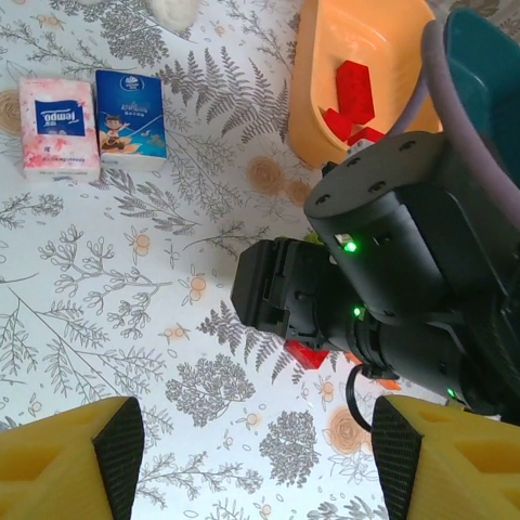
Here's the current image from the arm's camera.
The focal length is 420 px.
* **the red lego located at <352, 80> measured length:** 7.0 centimeters
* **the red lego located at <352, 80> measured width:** 3.7 centimeters
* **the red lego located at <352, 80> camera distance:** 45.6 centimeters
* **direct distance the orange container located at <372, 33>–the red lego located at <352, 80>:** 10.9 centimeters
